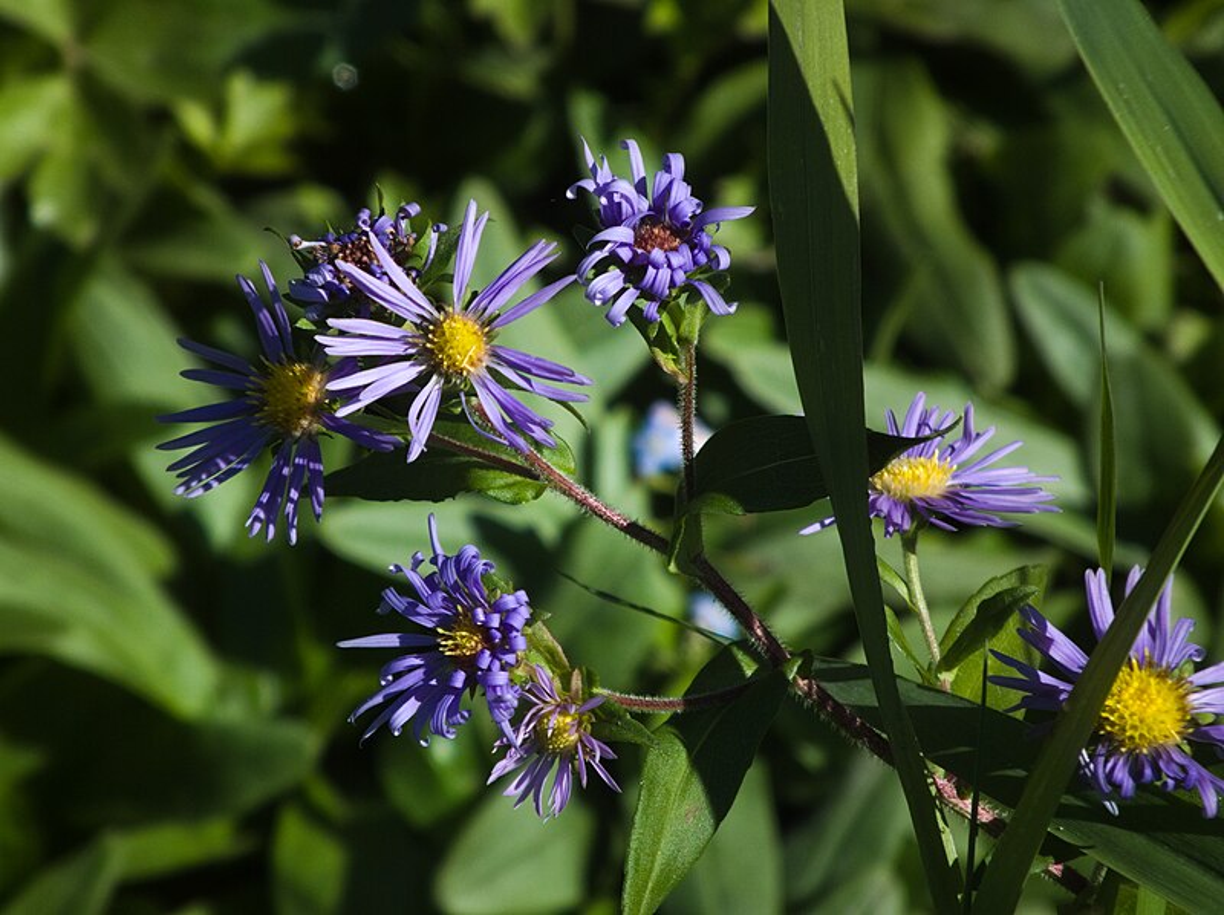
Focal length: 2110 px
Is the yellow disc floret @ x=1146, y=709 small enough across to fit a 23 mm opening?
Yes
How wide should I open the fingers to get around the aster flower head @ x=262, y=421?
I'd estimate 38 mm.
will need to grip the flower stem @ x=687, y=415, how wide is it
Close to 2 mm.
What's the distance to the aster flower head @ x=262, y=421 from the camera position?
Roughly 295 mm.
